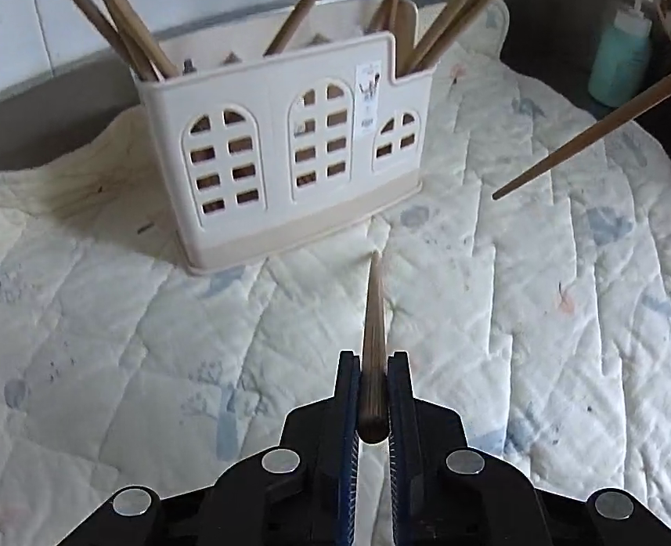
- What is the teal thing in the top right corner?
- A bottle with a pale top
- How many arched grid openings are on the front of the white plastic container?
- Three
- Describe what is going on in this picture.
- A black gripper is holding a thin wooden stick above a pale quilted cloth with faded blue prints. Behind it stands a white plastic caddy with several wooden sticks in it. Another wooden stick reaches in from the right, and a teal bottle stands in the far corner.
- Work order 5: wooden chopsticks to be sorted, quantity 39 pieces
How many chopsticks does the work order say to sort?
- The work order says to sort 39 pieces.
- Depth-wise, which is further back, the point at (482, 373) or the point at (639, 226)? Answer in a sentence.
- Out of the point at (482, 373) and the point at (639, 226), the one further from the camera is the point at (639, 226).
